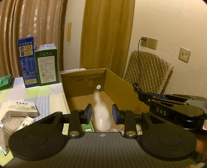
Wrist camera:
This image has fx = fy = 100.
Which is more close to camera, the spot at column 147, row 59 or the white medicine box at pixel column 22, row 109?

the white medicine box at pixel column 22, row 109

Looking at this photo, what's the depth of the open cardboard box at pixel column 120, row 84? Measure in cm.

around 36.3 centimeters

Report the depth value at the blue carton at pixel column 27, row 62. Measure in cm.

around 36.3 centimeters

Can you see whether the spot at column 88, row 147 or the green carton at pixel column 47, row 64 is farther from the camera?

the green carton at pixel column 47, row 64

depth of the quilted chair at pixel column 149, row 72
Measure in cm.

around 69.2 centimeters

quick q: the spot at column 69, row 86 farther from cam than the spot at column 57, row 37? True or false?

false

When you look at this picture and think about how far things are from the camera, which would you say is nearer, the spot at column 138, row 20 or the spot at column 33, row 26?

the spot at column 138, row 20

